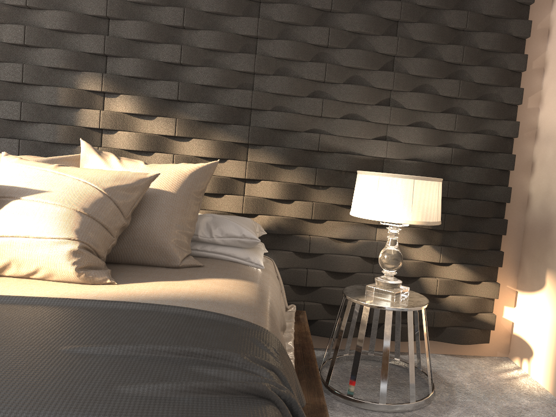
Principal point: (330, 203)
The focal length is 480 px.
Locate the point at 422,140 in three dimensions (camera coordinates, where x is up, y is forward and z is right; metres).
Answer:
(0.37, 2.81, 0.54)

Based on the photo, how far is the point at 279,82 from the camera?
8.83 ft

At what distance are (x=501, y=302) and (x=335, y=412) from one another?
1.43m

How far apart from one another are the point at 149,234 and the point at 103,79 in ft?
3.66

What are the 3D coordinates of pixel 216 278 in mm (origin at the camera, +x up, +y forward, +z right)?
(-300, 1923, -460)

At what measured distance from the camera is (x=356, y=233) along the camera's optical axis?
2823 mm

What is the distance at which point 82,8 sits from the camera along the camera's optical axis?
2.56 meters

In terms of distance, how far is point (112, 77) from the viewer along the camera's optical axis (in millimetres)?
2585

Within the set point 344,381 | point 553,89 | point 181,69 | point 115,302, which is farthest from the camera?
point 553,89

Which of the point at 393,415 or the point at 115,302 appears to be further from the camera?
the point at 393,415

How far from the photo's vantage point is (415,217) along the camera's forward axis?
2.23 meters

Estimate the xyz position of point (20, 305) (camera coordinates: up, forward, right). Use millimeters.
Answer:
(-281, 1319, -855)

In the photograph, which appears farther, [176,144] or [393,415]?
[176,144]

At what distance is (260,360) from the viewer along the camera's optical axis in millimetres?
1200

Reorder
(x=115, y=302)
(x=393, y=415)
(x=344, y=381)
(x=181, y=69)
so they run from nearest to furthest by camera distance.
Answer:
(x=115, y=302) < (x=393, y=415) < (x=344, y=381) < (x=181, y=69)

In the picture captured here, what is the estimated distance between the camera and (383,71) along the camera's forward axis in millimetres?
2765

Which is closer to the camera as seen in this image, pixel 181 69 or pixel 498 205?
pixel 181 69

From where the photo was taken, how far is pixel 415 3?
2.77 m

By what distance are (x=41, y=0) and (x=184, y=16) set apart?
733 mm

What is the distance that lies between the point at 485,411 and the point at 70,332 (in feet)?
6.35

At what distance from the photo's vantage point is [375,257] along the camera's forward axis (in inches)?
112

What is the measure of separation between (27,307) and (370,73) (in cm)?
209

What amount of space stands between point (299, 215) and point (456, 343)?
1255mm
